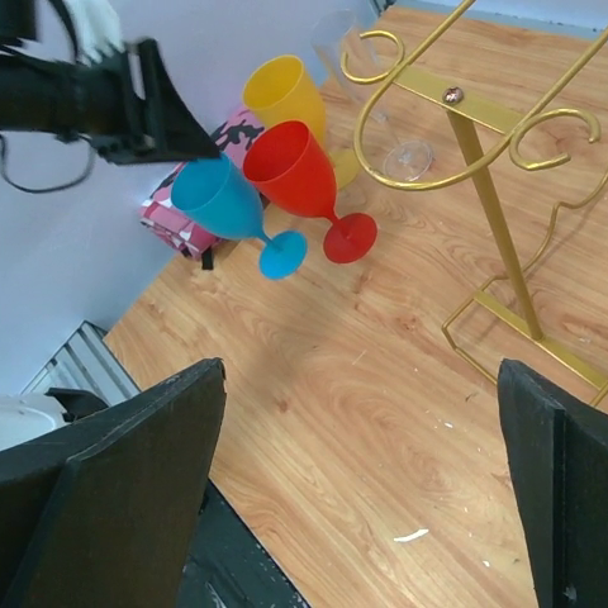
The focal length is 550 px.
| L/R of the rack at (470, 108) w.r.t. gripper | right |
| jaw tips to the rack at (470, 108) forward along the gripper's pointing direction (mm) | 137 |
